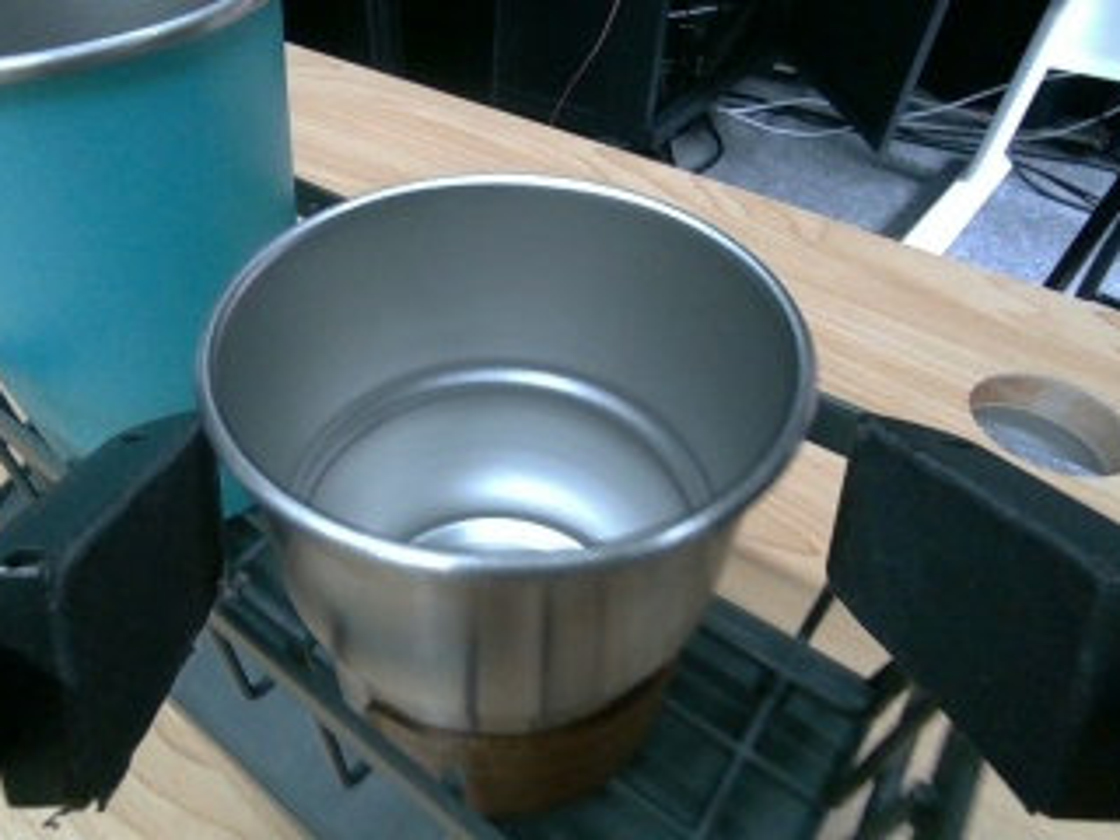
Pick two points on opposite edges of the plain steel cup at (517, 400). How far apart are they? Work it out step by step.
True size ≈ 8.1 cm
Endpoints: (408, 187), (655, 670)
Apparent size = √((655 − 408)² + (670 − 187)²) = 542 px
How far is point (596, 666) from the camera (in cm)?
9.4
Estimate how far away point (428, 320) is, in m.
0.142
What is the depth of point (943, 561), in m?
0.075
